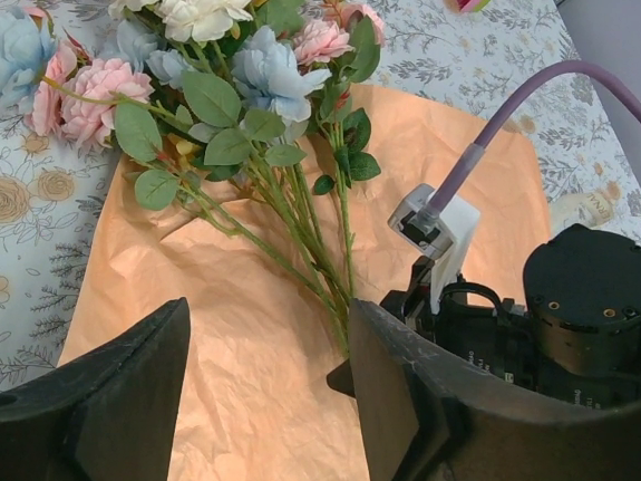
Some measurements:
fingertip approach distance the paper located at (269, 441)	0.047 m
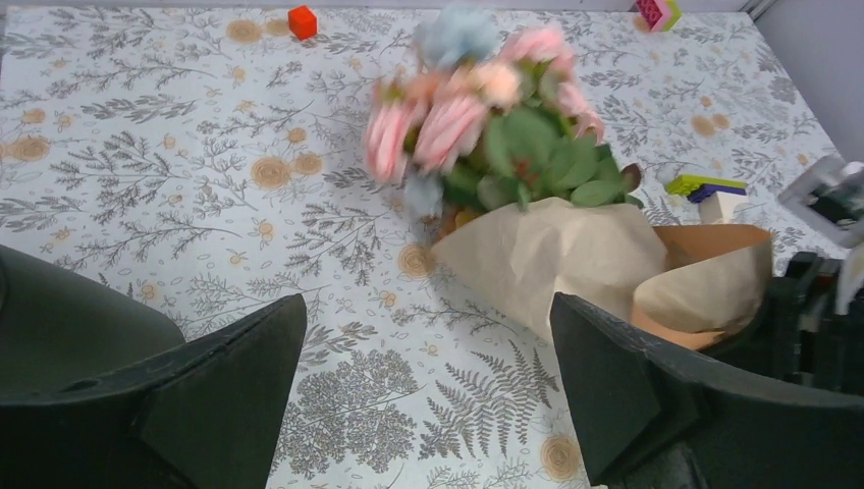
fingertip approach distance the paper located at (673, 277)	0.077 m
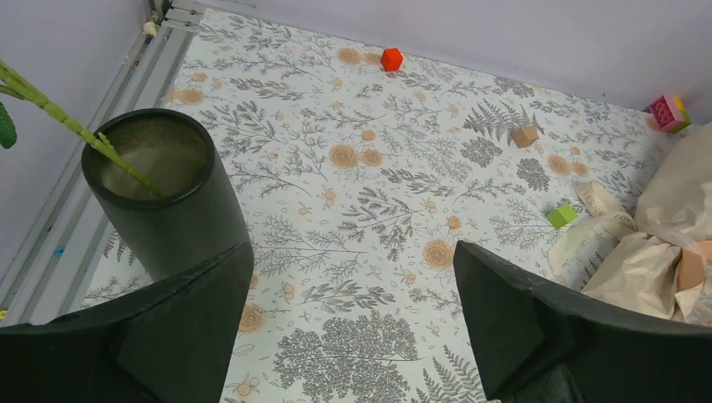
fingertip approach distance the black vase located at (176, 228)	0.048 m
